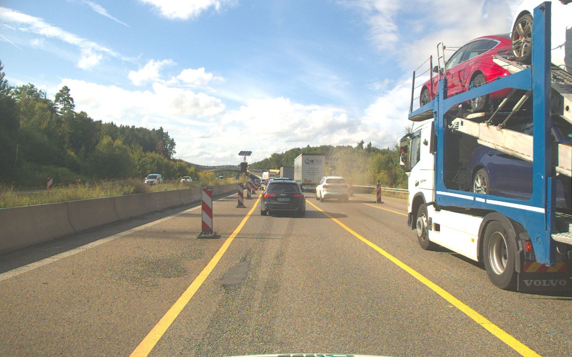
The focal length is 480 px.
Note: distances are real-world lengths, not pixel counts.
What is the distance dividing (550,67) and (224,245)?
7.41 m

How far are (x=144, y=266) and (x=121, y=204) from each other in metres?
9.03

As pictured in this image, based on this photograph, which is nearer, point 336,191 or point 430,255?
point 430,255

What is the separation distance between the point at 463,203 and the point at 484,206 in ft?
2.70

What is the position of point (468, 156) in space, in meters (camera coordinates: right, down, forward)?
(3.51, -0.37, 9.47)

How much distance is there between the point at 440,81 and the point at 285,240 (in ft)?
16.6

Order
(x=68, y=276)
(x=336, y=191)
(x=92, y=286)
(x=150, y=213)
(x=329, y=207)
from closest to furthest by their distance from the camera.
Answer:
(x=92, y=286) < (x=68, y=276) < (x=150, y=213) < (x=329, y=207) < (x=336, y=191)

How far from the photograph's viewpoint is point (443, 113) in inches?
364

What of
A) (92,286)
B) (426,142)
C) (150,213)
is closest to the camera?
(92,286)

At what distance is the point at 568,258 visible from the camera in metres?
5.51

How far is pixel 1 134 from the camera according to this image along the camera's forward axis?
4870 cm

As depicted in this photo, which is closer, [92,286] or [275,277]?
[92,286]

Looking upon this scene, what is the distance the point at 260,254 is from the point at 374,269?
242 centimetres

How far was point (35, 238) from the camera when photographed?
1061 centimetres

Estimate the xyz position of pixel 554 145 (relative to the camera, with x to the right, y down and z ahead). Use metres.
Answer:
(3.08, -0.33, 5.60)

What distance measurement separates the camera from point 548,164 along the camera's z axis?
580 centimetres

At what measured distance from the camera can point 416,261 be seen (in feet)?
29.8

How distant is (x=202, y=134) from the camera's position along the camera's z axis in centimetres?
1250

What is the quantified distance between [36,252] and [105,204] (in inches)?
217

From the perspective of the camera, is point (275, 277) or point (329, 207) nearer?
point (275, 277)

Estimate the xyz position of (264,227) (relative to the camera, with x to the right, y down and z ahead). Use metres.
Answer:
(-0.81, 1.55, 15.10)

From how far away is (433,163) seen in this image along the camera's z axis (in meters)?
9.89

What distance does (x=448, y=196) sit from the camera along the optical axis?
904cm
